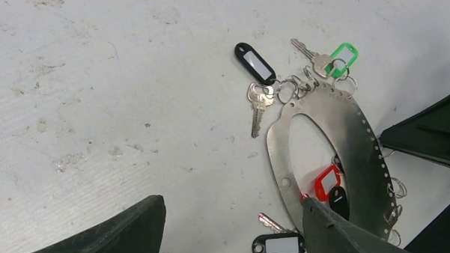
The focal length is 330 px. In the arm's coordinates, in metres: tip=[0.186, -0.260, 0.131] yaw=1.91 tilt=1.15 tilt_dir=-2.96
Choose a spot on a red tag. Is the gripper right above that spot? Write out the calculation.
Red tag: pixel (328, 180)
Where the gripper would land: (191, 219)
Offset right in the picture ≈ 0.123 m
Offset up in the picture ≈ 0.038 m
Picture right, in the arm's axes = (cos(yaw), sin(yaw)) = (cos(1.91), sin(1.91)) = (-0.333, 0.943)
Picture up, in the arm's axes = (-sin(yaw), cos(yaw)) = (-0.943, -0.333)
Move = offset right × picture right + offset up × picture up = 0.123 × (-0.333, 0.943) + 0.038 × (-0.943, -0.333) = (-0.077, 0.103) m
Goal = tip + move = (0.186, -0.260) + (-0.077, 0.103) = (0.109, -0.157) m
Length of the move = √((-0.077)² + 0.103²) = 0.129 m
Lined up (within 0.02 m)? 0.129 ≥ 0.02, so no
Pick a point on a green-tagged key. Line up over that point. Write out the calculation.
Green-tagged key: pixel (345, 52)
Where the gripper would land: (191, 219)
Offset right in the picture ≈ 0.153 m
Offset up in the picture ≈ 0.177 m
Picture right, in the arm's axes = (cos(yaw), sin(yaw)) = (cos(1.91), sin(1.91)) = (-0.333, 0.943)
Picture up, in the arm's axes = (-sin(yaw), cos(yaw)) = (-0.943, -0.333)
Move = offset right × picture right + offset up × picture up = 0.153 × (-0.333, 0.943) + 0.177 × (-0.943, -0.333) = (-0.218, 0.085) m
Goal = tip + move = (0.186, -0.260) + (-0.218, 0.085) = (-0.032, -0.175) m
Length of the move = √((-0.218)² + 0.085²) = 0.234 m
Lined up already (within 0.02 m)? 0.234 ≥ 0.02, so no
